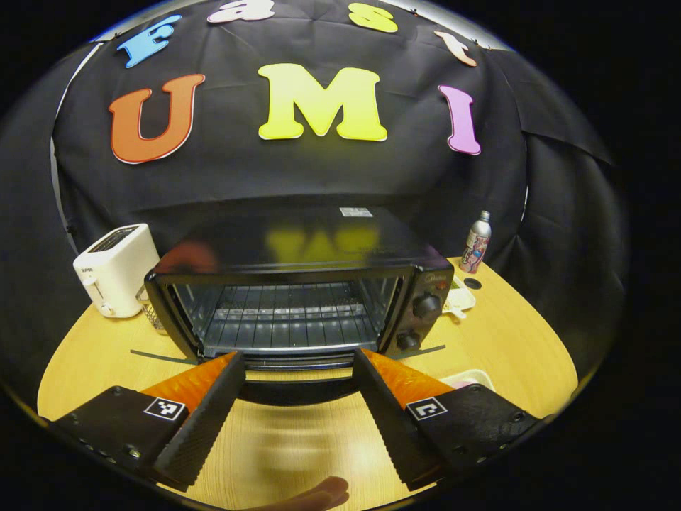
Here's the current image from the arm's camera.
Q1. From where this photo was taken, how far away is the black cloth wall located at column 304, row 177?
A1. Maybe 54.0 cm.

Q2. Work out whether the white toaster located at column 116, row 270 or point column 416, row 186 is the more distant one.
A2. Point column 416, row 186, I'd say.

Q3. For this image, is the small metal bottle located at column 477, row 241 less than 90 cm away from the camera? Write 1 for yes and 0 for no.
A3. 1

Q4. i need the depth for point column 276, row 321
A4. The depth is 32.2 cm.

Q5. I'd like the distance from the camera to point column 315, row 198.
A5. Around 57.1 cm.

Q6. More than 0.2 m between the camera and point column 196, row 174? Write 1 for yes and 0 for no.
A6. 1

